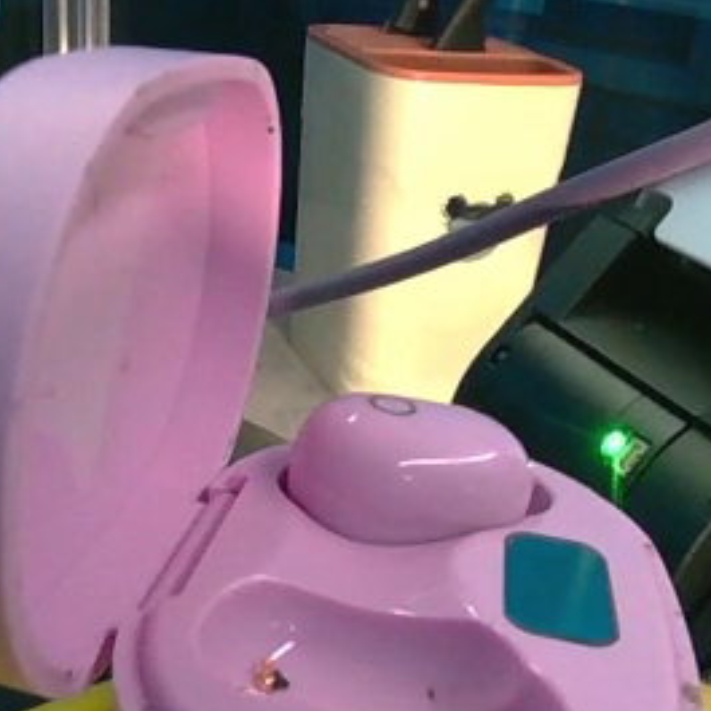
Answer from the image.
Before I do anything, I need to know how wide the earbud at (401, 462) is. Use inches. About 0.5 inches
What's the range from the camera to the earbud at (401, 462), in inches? About 3.2 inches
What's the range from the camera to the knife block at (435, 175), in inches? About 21.9 inches
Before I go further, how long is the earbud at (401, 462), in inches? About 0.8 inches
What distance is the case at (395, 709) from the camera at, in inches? About 2.7 inches
